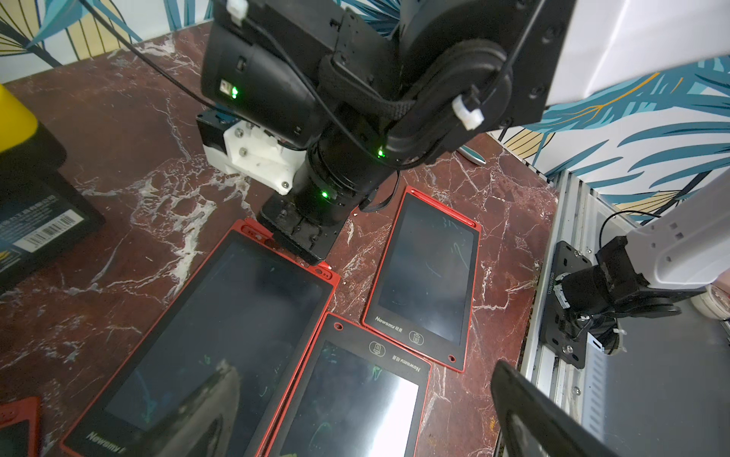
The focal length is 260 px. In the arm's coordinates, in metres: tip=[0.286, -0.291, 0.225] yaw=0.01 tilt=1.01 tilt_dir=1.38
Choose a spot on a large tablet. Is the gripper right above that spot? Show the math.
Large tablet: at (194, 397)
Spot straight below the gripper: (304, 378)
Error right in the picture ≈ -0.054 m
Error up in the picture ≈ -0.006 m
Picture right, in the arm's axes = (cos(yaw), sin(yaw)) = (cos(0.01), sin(0.01)) = (1.000, 0.010)
Picture up, in the arm's axes = (-sin(yaw), cos(yaw)) = (-0.010, 1.000)
Move = error right × picture right + error up × picture up = -0.054 × (1.000, 0.010) + (-0.006) × (-0.010, 1.000) = (-0.054, -0.007) m
Goal = tip + move = (0.286, -0.291) + (-0.054, -0.007) = (0.232, -0.298) m
Distance to move = √((-0.054)² + (-0.007)²) = 0.054 m
Lined up (within 0.02 m)? 0.054 ≥ 0.02, so no
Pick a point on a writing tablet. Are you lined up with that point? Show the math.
Writing tablet: at (353, 411)
Spot straight below the gripper: (304, 378)
Error right in the picture ≈ 0.055 m
Error up in the picture ≈ -0.029 m
Picture right, in the arm's axes = (cos(yaw), sin(yaw)) = (cos(0.01), sin(0.01)) = (1.000, 0.010)
Picture up, in the arm's axes = (-sin(yaw), cos(yaw)) = (-0.010, 1.000)
Move = error right × picture right + error up × picture up = 0.055 × (1.000, 0.010) + (-0.029) × (-0.010, 1.000) = (0.055, -0.028) m
Goal = tip + move = (0.286, -0.291) + (0.055, -0.028) = (0.341, -0.319) m
Distance to move = √(0.055² + (-0.028)²) = 0.062 m
Lined up (within 0.02 m)? 0.062 ≥ 0.02, so no
